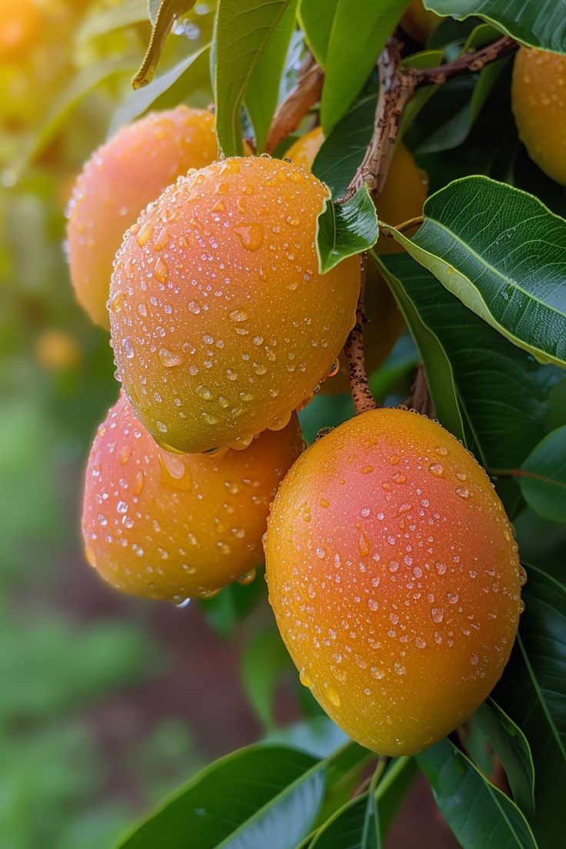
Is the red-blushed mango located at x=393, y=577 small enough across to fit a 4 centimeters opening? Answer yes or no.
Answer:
No
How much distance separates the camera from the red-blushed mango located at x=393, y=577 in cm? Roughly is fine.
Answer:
38
